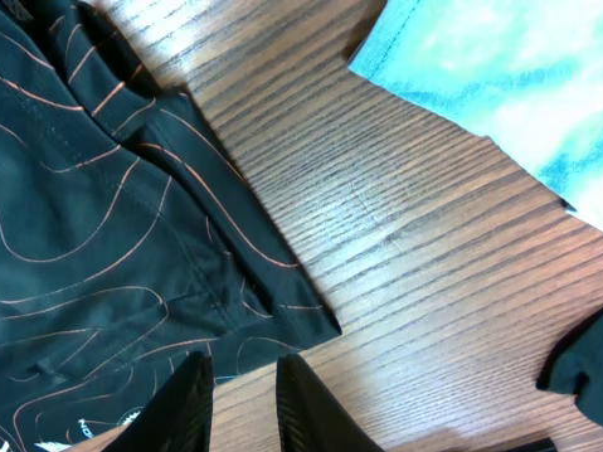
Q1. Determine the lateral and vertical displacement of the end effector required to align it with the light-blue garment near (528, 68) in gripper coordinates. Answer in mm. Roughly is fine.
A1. right: 98 millimeters, up: 62 millimeters

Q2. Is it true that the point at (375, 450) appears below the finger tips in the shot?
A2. yes

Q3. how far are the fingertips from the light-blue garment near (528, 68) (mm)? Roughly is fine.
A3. 140 millimeters

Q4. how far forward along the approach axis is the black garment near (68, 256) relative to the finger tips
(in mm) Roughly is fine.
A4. 84 millimeters

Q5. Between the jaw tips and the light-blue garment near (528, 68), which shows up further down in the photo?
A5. the jaw tips

